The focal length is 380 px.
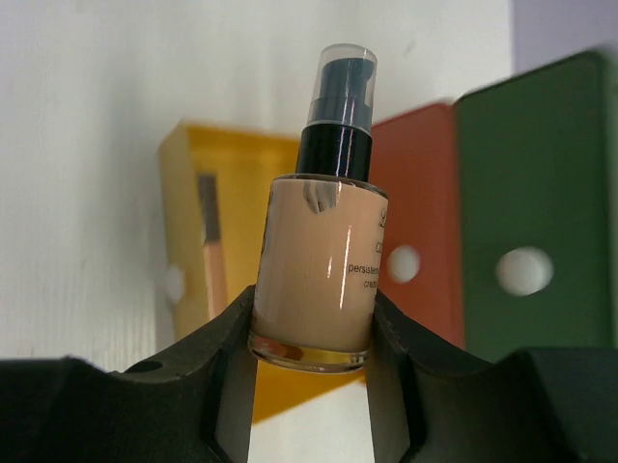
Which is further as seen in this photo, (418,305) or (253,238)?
(253,238)

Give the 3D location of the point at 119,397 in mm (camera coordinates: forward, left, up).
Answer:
(44, 23, -19)

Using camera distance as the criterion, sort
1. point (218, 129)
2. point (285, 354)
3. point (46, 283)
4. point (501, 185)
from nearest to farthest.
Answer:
1. point (285, 354)
2. point (501, 185)
3. point (46, 283)
4. point (218, 129)

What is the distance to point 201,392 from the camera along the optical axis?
6.5cm

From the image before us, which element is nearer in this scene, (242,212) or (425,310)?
(425,310)

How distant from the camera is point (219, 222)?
277 millimetres

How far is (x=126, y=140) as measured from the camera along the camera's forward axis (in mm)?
239

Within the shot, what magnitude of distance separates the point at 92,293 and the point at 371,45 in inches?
12.61

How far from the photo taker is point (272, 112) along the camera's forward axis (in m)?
0.30

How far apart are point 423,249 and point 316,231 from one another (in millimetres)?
145

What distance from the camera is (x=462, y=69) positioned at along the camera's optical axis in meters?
0.46

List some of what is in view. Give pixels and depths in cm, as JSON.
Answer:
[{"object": "pulled-out yellow drawer", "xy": [237, 183], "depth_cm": 28.5}]

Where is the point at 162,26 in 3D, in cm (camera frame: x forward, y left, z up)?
(25.0, 10.1, 13.8)

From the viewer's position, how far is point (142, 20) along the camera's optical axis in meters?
0.24

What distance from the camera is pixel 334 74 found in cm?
11.6

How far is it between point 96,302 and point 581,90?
0.28 metres

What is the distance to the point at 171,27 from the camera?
0.833ft

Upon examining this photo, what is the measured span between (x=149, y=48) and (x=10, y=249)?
0.15 m
